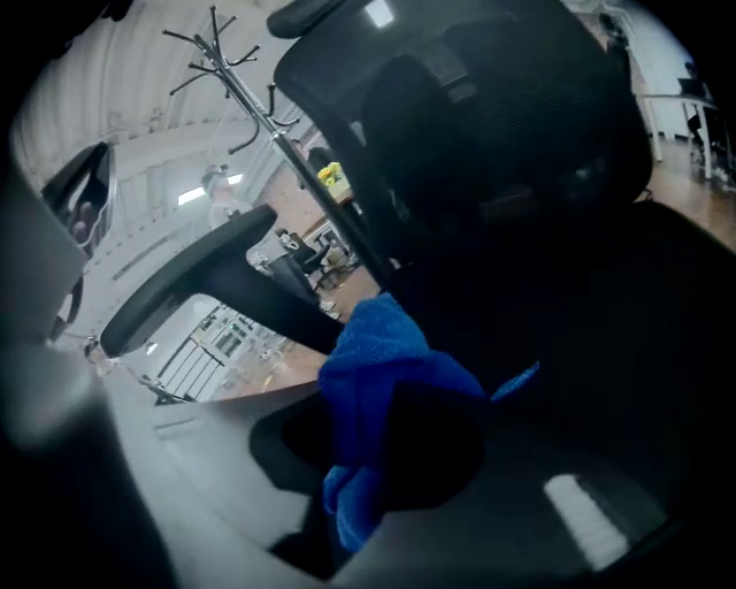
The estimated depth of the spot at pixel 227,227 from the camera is 0.16 metres.
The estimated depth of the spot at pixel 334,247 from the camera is 2.59 metres.
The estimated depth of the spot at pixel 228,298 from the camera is 0.17 metres.
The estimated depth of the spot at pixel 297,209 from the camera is 2.89 metres.
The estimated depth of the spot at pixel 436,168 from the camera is 0.19 metres.
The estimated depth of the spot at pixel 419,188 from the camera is 0.22 metres.
